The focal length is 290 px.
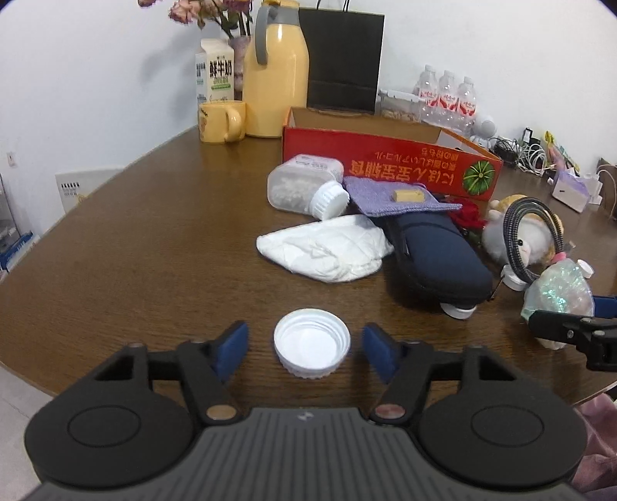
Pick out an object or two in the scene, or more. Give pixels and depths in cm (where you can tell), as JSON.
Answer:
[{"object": "brown table", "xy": [154, 239], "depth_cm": 24.3}, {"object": "white cloth", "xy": [328, 251], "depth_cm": 22.1}, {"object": "yellow thermos", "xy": [276, 73], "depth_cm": 48.3}, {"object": "clear jar", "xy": [301, 185]}, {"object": "purple knit cloth", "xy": [393, 197]}, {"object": "white bottle cap", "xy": [311, 347], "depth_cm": 15.0}]

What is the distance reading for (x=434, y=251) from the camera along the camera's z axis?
0.20 m

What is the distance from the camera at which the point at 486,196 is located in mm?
383

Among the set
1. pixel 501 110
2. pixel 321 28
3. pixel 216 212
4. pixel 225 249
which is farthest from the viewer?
pixel 501 110

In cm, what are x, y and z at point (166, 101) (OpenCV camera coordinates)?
(-44.0, -49.0, 73.3)

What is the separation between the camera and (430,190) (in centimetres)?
37.9

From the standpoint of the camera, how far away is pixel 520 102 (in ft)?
2.15

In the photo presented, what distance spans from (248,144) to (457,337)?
0.49m

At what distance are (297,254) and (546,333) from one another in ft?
0.62

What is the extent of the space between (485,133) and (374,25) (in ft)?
1.50

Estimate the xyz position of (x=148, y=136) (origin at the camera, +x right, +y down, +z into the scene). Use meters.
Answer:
(-0.531, -0.407, 0.799)

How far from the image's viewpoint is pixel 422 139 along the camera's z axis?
546 mm

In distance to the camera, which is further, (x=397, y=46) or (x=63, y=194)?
(x=63, y=194)

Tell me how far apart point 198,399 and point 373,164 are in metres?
0.35

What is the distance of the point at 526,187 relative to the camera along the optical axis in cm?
52.4

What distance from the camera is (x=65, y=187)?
2.915 ft

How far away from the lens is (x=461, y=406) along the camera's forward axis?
56 millimetres
